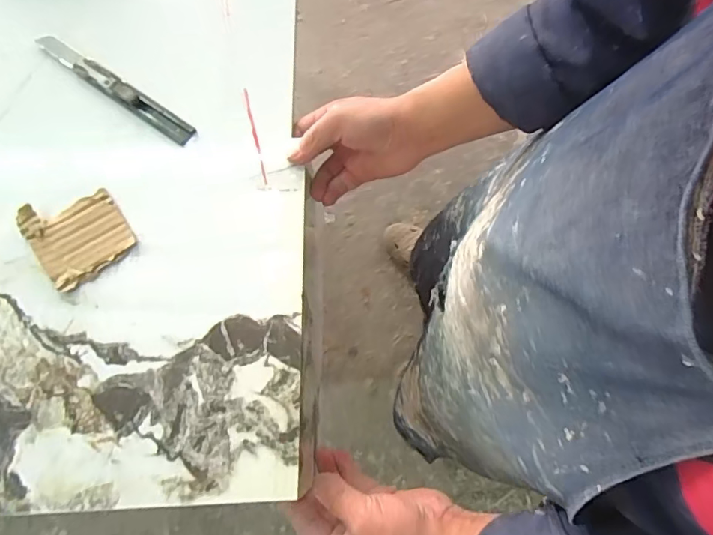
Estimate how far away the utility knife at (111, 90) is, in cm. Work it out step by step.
Edge pixels: (40, 37), (190, 139)
Actual size across the line of sight ≈ 17.4 cm
Size in the image = √((190 - 40)² + (139 - 37)²) = 181 px
Focal length ≈ 490 px
Distance = focal length · actual size / size in the image = 490 · 17.4 / 181 = 47.1 cm
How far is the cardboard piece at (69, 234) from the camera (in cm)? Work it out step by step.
Edge pixels: (27, 203), (78, 287)
Actual size across the line of sight ≈ 8.5 cm
Size in the image = √((78 - 27)² + (287 - 203)²) = 98 px
Distance = focal length · actual size / size in the image = 490 · 8.5 / 98 = 42.5 cm
